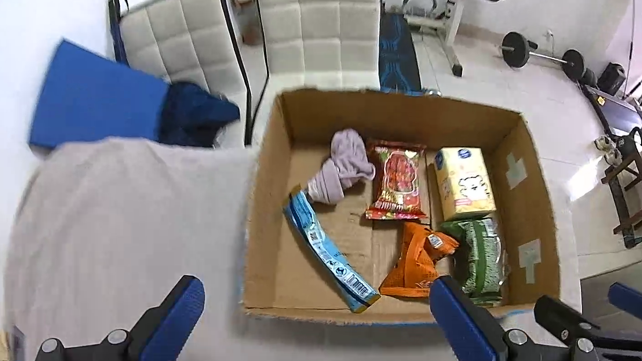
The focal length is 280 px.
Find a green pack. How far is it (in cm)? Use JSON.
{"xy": [482, 258], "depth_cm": 25.8}
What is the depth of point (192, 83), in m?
0.773
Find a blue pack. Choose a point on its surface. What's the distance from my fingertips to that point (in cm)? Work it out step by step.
Where the fingertips would meet: pixel (315, 267), depth ≈ 13.1 cm
Blue pack: pixel (327, 251), depth ≈ 30.3 cm
Forward = object depth - fingertip depth = 30.3 - 13.1 = 17.2 cm
Right of the fingertips ≈ 1.3 cm
Down from the fingertips ≈ 2.8 cm
Total distance = sqrt(forward^2 + right^2 + down^2) = sqrt(17.2^2 + 1.3^2 + 2.8^2) = 17.5 cm
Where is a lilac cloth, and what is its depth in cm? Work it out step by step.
Location: (343, 171)
Edge pixels: (307, 187), (365, 149)
Size in the image = sqrt((365 - 307)^2 + (187 - 149)^2) = 69 px
Actual size ≈ 8.5 cm
Depth = focal length * actual size / size in the image = 280 * 8.5 / 69 = 34.5 cm
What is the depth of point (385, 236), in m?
0.327
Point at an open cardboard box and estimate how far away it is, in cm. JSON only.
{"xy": [264, 224], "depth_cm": 27.3}
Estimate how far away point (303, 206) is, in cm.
31.8
